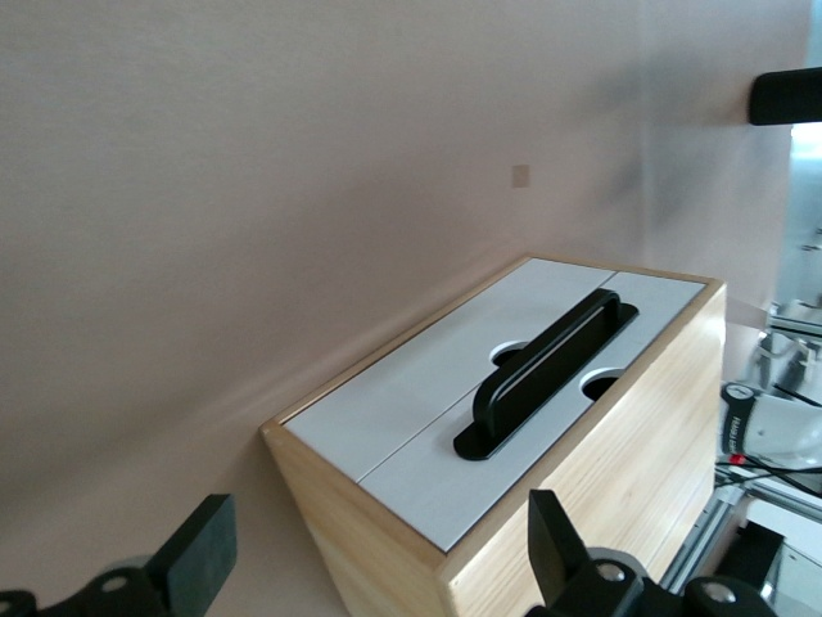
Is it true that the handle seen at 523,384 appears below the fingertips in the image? No.
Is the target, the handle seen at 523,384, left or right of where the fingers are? Relative to the end effector, the handle seen at 523,384 falls on the right.
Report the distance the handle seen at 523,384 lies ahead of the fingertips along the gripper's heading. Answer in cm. The handle seen at 523,384 lies ahead of the gripper tips, along the gripper axis, by 17.3 cm.
